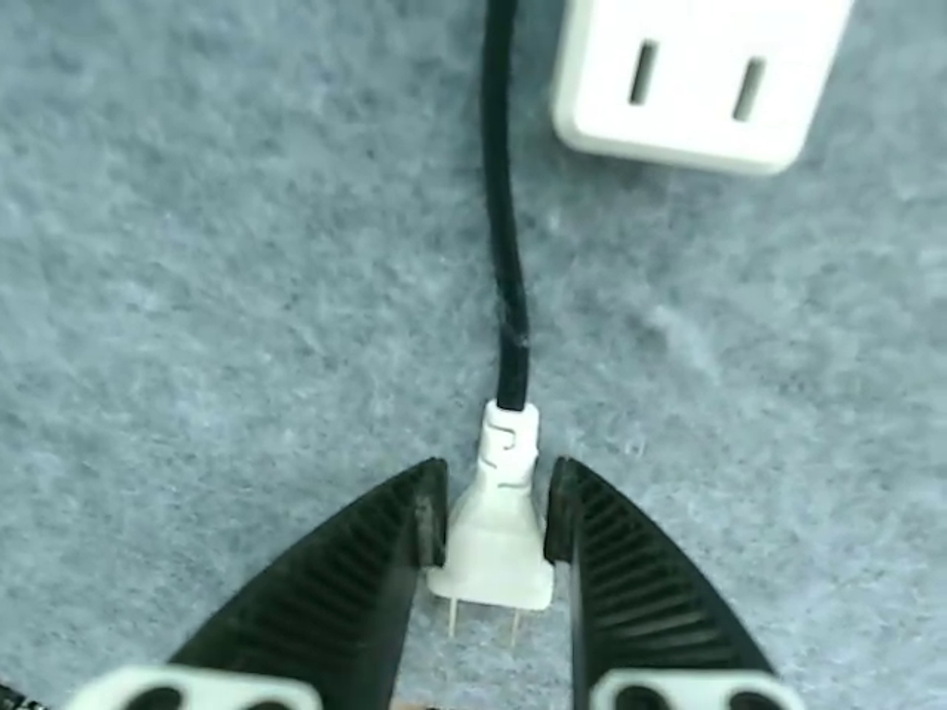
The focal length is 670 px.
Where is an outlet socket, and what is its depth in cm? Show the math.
Position in the image: (699, 83)
Edges: (552, 88), (823, 88)
Apparent size = 823 − 552 = 271 px
Real size ≈ 3.0 cm
Distance from the camera = focal length × real size ÷ apparent size = 670 × 3.0 ÷ 271 = 7.4 cm
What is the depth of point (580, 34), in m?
0.073
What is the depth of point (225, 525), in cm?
13.6
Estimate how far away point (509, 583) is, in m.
0.117
